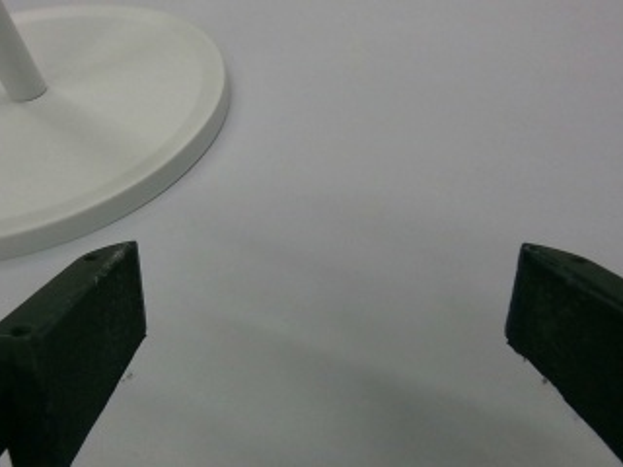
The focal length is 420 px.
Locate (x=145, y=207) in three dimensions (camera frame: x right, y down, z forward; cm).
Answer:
(-6.9, -1.1, 17.1)

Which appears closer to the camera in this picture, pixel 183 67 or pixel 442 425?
pixel 442 425

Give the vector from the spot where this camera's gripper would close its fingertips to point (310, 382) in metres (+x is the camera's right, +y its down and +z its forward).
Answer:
(-0.003, 0.039, 0.015)

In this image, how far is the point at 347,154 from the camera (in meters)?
0.196

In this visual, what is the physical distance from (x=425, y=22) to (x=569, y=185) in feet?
0.523

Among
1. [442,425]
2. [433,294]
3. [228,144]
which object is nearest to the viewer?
[442,425]

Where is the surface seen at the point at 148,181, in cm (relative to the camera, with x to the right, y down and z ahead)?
(-6.7, -2.1, 17.1)

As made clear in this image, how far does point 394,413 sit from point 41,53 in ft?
0.868

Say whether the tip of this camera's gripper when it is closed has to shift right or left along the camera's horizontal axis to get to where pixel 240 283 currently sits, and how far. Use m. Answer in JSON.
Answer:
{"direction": "left", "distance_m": 0.028}

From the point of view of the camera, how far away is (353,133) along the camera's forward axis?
20.6 cm

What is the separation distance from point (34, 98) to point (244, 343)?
174mm

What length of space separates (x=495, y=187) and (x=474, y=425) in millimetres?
102

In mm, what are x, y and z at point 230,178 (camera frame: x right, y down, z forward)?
(-36, -24, 184)

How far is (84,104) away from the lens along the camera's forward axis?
0.670ft

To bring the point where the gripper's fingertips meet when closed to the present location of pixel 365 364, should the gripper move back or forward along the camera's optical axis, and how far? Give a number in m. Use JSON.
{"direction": "forward", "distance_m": 0.019}

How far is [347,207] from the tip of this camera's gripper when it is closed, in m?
0.066

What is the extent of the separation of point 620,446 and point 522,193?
0.129m

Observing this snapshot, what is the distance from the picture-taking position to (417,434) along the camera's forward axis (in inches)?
4.71

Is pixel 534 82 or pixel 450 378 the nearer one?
pixel 450 378

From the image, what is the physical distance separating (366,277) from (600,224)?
98 mm

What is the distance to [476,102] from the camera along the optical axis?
0.226 metres

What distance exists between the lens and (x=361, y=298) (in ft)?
0.483

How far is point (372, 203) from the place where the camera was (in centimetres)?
17.7

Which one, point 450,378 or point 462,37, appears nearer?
point 450,378

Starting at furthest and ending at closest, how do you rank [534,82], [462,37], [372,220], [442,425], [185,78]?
[462,37] > [534,82] > [185,78] > [372,220] > [442,425]

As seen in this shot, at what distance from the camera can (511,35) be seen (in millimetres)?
276

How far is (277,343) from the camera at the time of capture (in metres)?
0.136
